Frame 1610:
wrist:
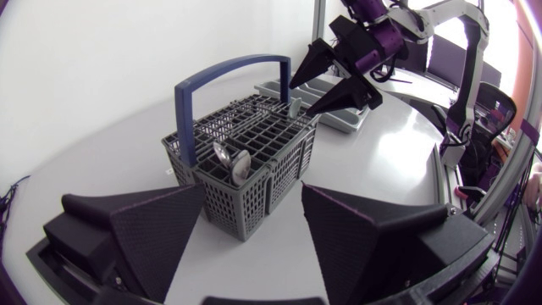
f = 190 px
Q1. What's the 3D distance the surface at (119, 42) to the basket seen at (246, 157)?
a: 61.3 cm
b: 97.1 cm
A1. a

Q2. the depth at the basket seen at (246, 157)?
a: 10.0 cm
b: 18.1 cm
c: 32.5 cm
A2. b

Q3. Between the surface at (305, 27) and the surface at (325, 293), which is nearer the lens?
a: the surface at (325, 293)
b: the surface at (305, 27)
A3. a

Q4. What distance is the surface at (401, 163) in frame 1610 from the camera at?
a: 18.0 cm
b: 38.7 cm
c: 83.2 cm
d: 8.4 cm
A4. b

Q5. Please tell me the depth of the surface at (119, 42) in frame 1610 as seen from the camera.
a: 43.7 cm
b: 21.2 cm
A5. a

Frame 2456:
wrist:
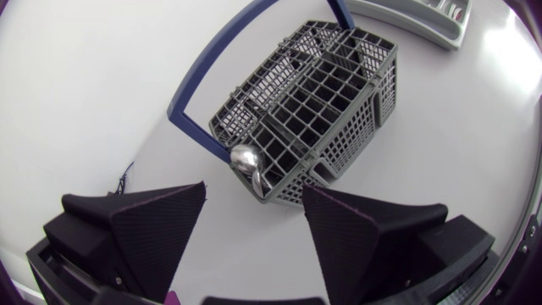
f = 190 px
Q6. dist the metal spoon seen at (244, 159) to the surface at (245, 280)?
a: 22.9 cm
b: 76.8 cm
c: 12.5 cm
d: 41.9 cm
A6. a

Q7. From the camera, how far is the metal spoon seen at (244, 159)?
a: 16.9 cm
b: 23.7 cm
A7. a

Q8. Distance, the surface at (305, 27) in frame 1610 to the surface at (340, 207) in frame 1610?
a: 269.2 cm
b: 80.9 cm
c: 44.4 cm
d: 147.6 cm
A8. d

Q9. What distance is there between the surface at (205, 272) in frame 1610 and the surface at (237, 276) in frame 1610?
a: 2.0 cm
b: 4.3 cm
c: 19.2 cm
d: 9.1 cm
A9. b

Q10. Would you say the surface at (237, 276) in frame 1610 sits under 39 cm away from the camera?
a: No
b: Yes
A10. b

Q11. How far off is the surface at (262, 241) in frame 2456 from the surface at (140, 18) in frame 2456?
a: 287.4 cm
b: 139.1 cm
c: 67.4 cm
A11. c

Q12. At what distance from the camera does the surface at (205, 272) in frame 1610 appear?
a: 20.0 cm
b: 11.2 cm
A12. a

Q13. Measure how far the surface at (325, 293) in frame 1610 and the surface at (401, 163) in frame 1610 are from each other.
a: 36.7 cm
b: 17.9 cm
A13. a

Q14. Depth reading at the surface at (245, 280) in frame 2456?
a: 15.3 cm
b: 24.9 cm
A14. b

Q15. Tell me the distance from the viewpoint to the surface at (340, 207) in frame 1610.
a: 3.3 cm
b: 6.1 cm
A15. b

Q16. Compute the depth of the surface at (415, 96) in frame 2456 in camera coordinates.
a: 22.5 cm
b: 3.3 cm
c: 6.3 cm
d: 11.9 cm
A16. a

